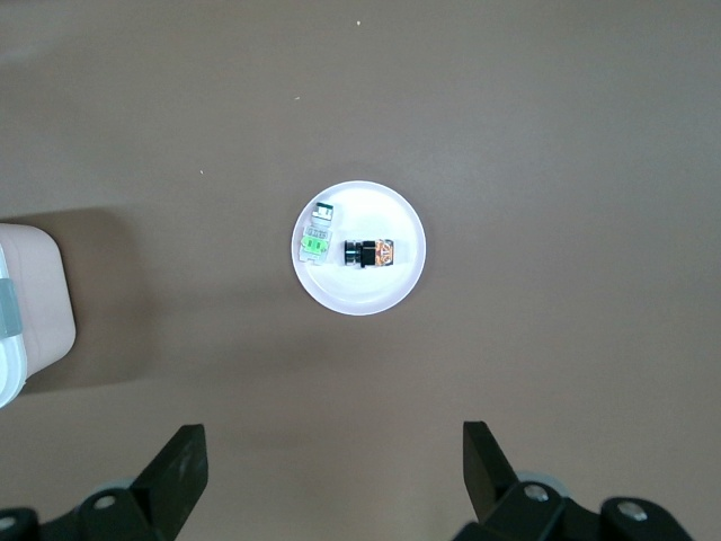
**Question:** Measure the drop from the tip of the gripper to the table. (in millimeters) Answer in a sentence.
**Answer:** To bring its tips level with the table, the hand must descend 460 mm.

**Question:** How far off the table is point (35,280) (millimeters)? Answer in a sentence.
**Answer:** Point (35,280) is 87 mm above the table.

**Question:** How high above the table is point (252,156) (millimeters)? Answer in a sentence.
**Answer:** Point (252,156) is 0 mm above the table.

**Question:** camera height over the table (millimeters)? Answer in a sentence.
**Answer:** The camera is 616 mm above the table.

